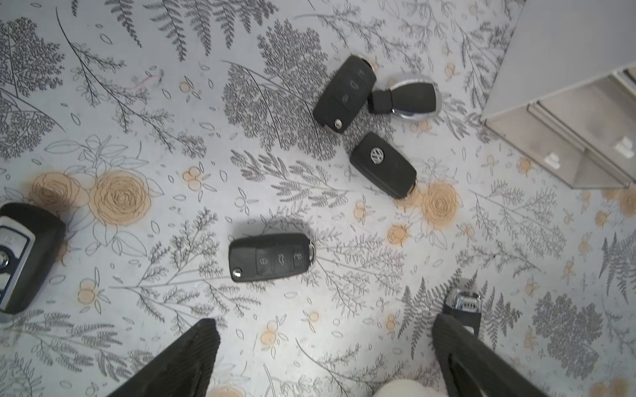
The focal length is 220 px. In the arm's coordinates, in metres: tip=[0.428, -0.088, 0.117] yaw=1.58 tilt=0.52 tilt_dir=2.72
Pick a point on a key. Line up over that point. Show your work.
Key: pixel (272, 257)
Going straight down, the gripper lands at: (296, 266)
Error right in the picture ≈ -0.019 m
Error up in the picture ≈ 0.008 m
Picture right, in the arm's axes = (cos(yaw), sin(yaw)) = (cos(1.58), sin(1.58)) = (-0.009, 1.000)
Picture up, in the arm's axes = (-sin(yaw), cos(yaw)) = (-1.000, -0.009)
Move = error right × picture right + error up × picture up = -0.019 × (-0.009, 1.000) + 0.008 × (-1.000, -0.009) = (-0.008, -0.019) m
Goal = tip + move = (0.428, -0.088) + (-0.008, -0.019) = (0.420, -0.107) m
Distance to move = √((-0.008)² + (-0.019)²) = 0.021 m
Lined up before moving (within 0.02 m)? 0.021 ≥ 0.02, so no
